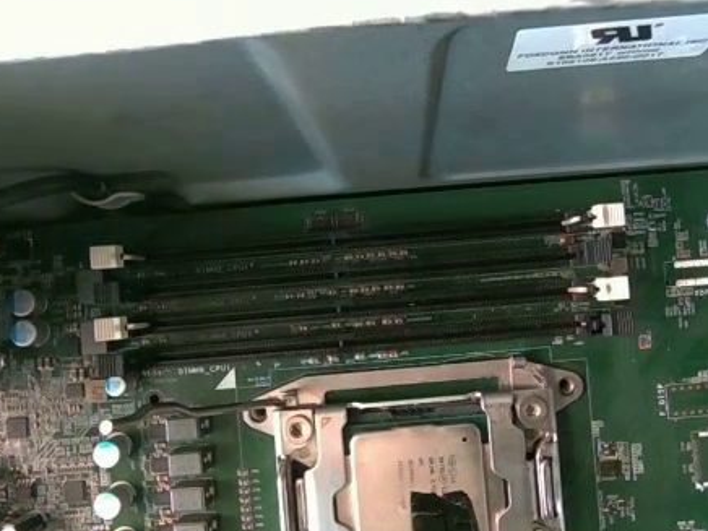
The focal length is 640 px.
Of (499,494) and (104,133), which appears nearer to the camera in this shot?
(104,133)

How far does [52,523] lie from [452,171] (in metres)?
0.160

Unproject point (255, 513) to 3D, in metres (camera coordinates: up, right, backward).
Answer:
(-0.075, -0.029, -0.196)

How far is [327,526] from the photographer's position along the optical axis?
0.612ft

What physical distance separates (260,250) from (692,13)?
14.2 centimetres

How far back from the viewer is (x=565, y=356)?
19.0 centimetres

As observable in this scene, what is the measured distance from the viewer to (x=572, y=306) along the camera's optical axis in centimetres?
18.7

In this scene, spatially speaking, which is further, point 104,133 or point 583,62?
point 104,133

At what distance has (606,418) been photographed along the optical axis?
18.8 centimetres

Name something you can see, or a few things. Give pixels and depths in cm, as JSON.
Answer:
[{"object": "cover", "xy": [405, 400], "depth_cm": 19.2}, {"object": "cpu", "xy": [405, 460], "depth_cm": 18.4}]

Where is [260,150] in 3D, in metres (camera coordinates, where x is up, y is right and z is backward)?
(0.027, -0.022, -0.155)

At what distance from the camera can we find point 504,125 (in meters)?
0.132

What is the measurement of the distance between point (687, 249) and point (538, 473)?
0.082 metres

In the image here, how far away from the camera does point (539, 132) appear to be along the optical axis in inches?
5.53

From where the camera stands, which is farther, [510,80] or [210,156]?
[210,156]

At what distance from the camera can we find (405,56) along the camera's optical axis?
0.089 m

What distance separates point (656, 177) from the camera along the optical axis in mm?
190

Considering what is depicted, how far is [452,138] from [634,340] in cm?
9.5
